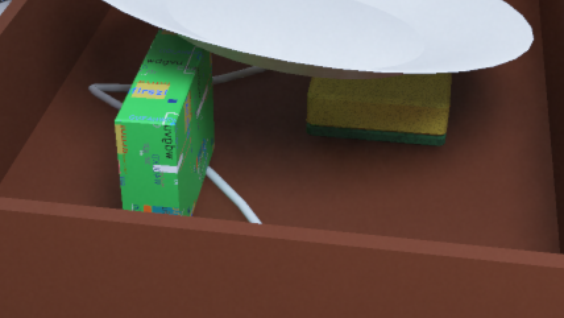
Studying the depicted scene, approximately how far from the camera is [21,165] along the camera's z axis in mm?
566

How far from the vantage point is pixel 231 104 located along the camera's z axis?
2.036ft

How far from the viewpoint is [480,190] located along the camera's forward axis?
55.1cm

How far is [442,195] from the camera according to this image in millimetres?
547

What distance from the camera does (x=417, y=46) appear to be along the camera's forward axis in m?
0.56

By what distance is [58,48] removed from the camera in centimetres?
62.7

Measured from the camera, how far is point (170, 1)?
1.827 ft
